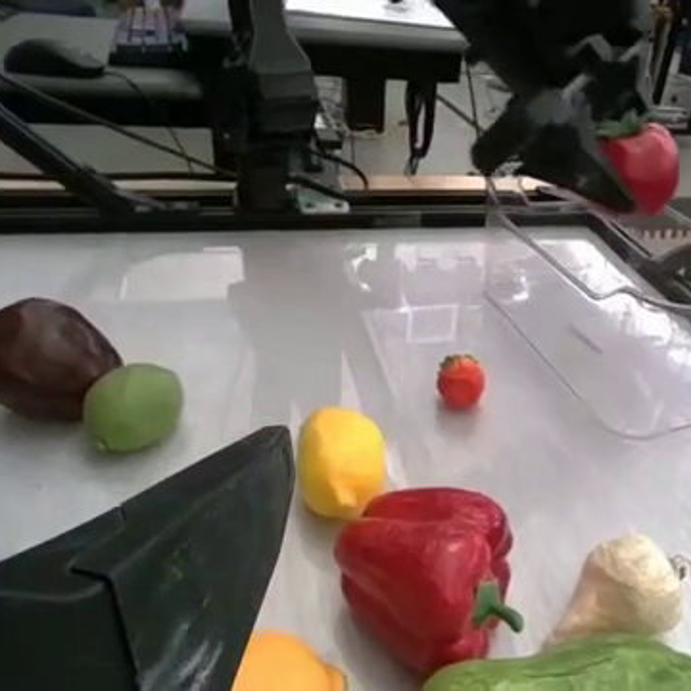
1. gap between jaw tips and the red pepper @ (x=425, y=557), in centimetres? Just the number.
15.7
2. Relative to the gripper, where exactly is the lemon @ (x=338, y=461): left/right, above/below, ahead/behind, in centimetres?
left 6.3, down 11.2, forward 18.7
3. how far left right up down to get on the white garlic @ (x=626, y=588)
Give it in centimetres.
right 7.4, down 14.3
4. Give the along-axis distance from the fingertip plane to the white garlic @ (x=626, y=588). Give it in centimetres. Just the number.
12.9
